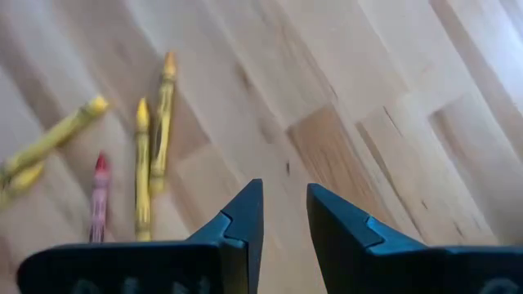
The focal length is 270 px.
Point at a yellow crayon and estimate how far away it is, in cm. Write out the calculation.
Pixel: (164, 113)
Edge pixels: (154, 194), (170, 52)
Size in pixels = √((170 − 154)² + (194 − 52)²) = 143 px
Actual size ≈ 9.2 cm
Depth = focal length × actual size ÷ size in pixels = 270 × 9.2 ÷ 143 = 17.4 cm
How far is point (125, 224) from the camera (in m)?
0.172
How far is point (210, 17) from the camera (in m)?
0.175
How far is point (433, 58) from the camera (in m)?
0.184
